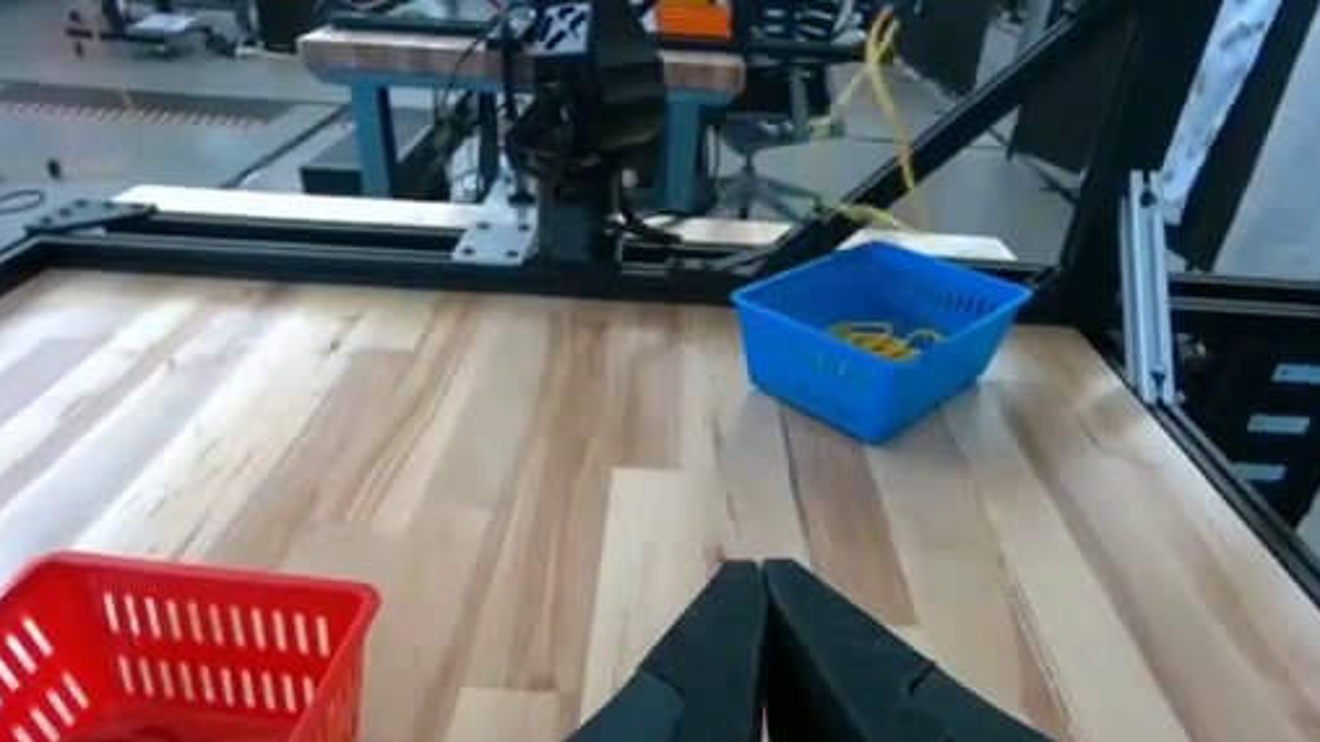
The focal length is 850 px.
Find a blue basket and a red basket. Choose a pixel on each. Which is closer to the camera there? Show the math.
Blue basket: at (873, 282), depth ≈ 55.7 cm
Red basket: at (212, 652), depth ≈ 27.0 cm
Comparison: 27.0 < 55.7
Closer to the camera: red basket
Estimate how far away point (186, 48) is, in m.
5.01
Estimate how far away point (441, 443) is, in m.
0.43
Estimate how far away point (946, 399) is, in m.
0.49
